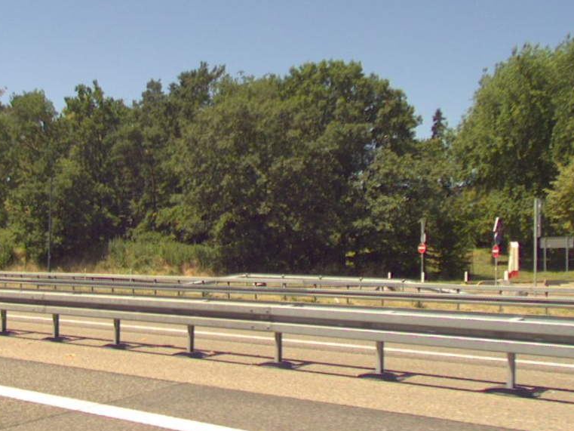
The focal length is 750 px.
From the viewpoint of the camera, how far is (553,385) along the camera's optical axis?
8401mm

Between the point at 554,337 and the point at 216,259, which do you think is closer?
the point at 554,337

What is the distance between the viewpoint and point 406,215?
50494mm

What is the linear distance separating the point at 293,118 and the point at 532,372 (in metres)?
43.3

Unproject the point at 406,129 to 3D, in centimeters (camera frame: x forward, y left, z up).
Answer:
(5613, -811, 586)

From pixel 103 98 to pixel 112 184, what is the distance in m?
7.70

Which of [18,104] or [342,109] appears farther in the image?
[18,104]

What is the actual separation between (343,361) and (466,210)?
47157 mm

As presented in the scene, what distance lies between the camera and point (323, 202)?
52623mm

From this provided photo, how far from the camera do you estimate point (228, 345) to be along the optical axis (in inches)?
438

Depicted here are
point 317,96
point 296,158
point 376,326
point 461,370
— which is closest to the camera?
point 376,326

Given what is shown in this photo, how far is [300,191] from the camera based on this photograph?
2374 inches

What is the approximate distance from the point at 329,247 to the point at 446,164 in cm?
933

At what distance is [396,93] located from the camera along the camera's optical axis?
56.1m

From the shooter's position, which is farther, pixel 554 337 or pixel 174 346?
pixel 174 346

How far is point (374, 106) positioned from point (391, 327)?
47.1m

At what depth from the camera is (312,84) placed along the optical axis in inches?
2096

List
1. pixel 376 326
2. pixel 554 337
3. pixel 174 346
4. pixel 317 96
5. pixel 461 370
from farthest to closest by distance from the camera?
pixel 317 96 > pixel 174 346 > pixel 461 370 > pixel 376 326 > pixel 554 337

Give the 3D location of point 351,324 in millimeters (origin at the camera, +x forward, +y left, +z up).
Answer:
(8404, -669, -1149)

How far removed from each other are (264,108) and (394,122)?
359 inches

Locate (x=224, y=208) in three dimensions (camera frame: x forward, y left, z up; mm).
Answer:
(52544, 4400, 463)

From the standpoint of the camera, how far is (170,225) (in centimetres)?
6417

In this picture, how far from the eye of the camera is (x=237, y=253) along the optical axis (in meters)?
51.6
